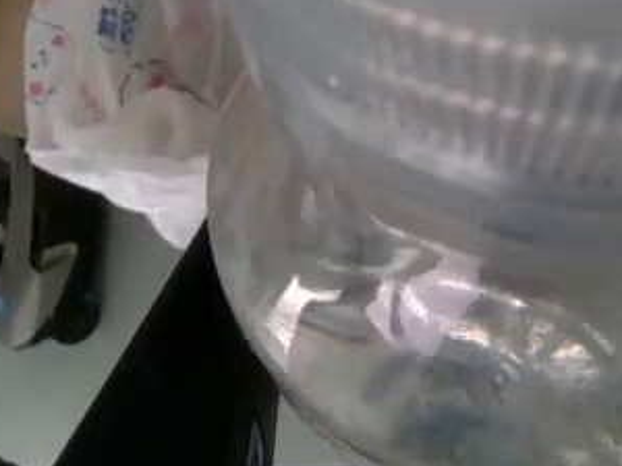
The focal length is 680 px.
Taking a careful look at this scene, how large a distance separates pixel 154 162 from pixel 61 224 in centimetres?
154.8

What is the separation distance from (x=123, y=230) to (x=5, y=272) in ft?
1.10

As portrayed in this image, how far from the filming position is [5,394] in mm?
2356

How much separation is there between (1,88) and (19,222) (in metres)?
1.17

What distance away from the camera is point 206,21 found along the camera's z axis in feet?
1.78

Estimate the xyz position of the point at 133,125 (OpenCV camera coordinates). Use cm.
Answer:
(-13.8, -8.6, 55.0)

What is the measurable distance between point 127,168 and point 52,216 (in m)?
1.54

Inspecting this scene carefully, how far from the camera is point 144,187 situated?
1.538ft

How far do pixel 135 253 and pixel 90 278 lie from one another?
0.636 ft

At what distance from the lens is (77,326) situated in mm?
1980

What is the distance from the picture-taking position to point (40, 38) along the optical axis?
0.56 metres

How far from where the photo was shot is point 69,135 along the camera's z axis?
1.798 ft

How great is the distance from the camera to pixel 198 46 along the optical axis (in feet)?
1.79

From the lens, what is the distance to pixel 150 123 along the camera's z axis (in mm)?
544

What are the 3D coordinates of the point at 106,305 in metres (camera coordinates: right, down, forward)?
(-0.553, 0.195, 1.971)

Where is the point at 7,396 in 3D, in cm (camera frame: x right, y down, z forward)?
(-95.9, 51.8, 234.4)

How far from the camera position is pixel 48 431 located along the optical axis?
2152 mm
